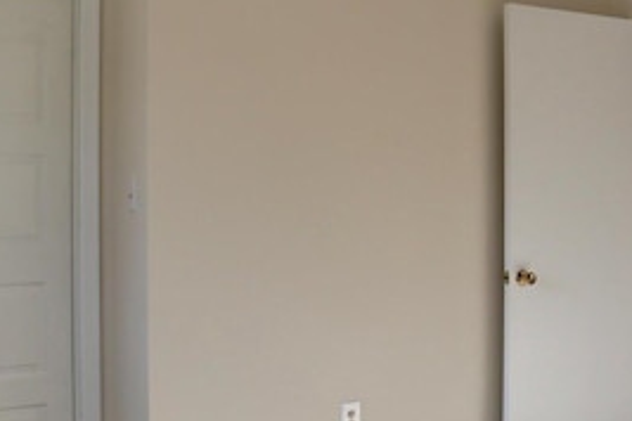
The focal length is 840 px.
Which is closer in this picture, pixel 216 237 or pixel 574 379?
pixel 216 237

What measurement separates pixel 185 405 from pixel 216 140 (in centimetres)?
91

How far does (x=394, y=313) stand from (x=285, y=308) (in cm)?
49

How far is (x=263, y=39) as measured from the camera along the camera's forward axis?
118 inches

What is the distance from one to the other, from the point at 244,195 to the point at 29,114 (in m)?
0.82

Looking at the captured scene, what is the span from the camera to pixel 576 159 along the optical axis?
3.61 m

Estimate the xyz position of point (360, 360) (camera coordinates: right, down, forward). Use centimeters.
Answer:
(17, 57, 318)

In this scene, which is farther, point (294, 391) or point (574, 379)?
point (574, 379)

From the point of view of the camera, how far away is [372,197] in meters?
3.23

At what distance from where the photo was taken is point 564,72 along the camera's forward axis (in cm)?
359

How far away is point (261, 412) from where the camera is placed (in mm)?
2960

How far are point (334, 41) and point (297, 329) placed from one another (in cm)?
107

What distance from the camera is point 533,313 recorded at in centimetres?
350

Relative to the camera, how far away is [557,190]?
3558 mm

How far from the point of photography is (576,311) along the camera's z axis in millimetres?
3600

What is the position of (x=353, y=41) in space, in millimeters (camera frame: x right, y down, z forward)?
(139, -629, 3191)

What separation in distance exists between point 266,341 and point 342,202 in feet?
1.95

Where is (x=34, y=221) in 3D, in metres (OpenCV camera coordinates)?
(-1.01, 0.04, 2.97)

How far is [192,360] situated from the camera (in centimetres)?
283

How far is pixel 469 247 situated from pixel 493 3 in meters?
1.02

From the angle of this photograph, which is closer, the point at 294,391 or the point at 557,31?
the point at 294,391
